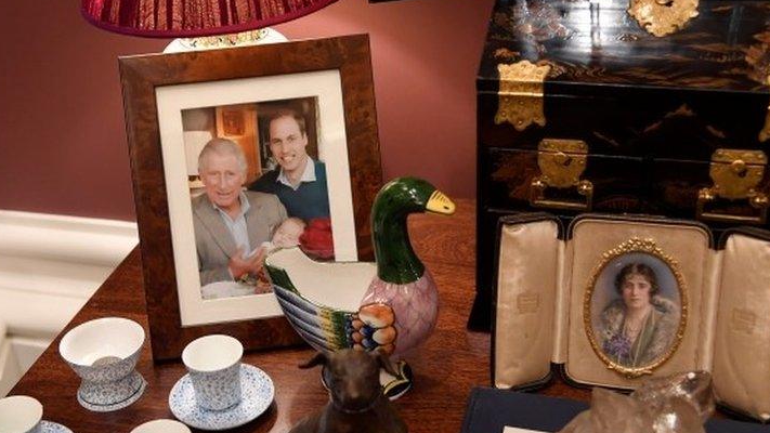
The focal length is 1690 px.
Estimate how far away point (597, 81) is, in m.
1.444
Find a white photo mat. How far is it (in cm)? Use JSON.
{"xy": [182, 193], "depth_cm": 155.1}
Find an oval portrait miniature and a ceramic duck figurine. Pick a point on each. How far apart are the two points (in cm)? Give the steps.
Oval portrait miniature: pixel (635, 307), depth: about 145.8 cm
Ceramic duck figurine: pixel (366, 286), depth: about 155.0 cm
Gap across the image: about 23.1 cm
Depth gap = 155.0 - 145.8 = 9.2 cm
Straight-line distance = sqrt(gap across the image^2 + depth gap^2) = sqrt(23.1^2 + 9.2^2) = 24.9 cm
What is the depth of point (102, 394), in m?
1.516
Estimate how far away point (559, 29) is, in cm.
151.9
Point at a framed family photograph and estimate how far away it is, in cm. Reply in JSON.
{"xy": [247, 179], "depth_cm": 155.9}
